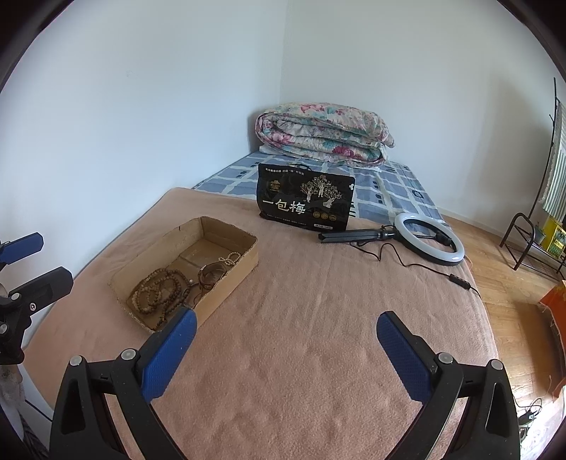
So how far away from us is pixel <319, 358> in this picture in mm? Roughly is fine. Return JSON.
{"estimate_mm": 288}

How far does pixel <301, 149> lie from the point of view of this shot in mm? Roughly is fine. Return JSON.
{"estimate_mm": 1097}

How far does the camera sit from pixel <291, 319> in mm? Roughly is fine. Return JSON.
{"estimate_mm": 343}

